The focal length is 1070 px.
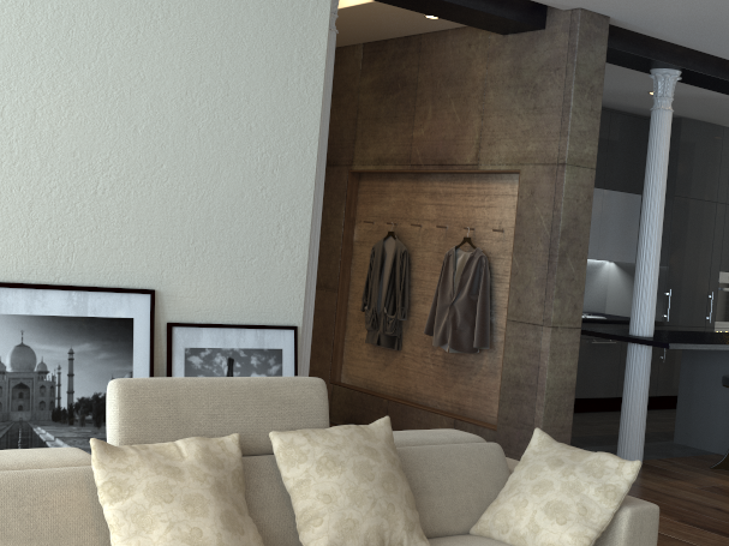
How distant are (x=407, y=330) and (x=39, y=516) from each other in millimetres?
4904

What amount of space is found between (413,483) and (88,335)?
173 cm

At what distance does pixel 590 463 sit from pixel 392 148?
4.47 meters

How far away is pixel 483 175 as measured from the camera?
7.26m

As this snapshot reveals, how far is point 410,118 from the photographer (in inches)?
307

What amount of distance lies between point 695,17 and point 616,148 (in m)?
4.27

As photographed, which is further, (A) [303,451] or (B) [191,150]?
(B) [191,150]

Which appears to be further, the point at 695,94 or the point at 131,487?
the point at 695,94

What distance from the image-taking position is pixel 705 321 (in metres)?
11.0

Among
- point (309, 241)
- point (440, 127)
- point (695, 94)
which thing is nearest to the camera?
point (309, 241)

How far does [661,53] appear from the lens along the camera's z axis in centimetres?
733

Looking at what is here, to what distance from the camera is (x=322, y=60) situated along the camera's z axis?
544cm

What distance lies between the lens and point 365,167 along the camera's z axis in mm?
8241

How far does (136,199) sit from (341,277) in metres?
3.65

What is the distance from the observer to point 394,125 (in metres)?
7.96

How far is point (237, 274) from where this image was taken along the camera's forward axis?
5.25 m

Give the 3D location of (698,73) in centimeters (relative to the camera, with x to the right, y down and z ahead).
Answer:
(245, -146, 764)

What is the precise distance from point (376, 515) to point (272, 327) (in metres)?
1.94

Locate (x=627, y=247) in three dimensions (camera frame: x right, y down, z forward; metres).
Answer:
(2.71, -0.26, 10.80)

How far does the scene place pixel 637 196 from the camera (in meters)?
10.8

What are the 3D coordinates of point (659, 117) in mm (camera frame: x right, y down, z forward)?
(2153, -1139, 7616)

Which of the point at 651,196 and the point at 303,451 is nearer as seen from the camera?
the point at 303,451

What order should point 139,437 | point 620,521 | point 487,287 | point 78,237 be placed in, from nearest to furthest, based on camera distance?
1. point 139,437
2. point 620,521
3. point 78,237
4. point 487,287
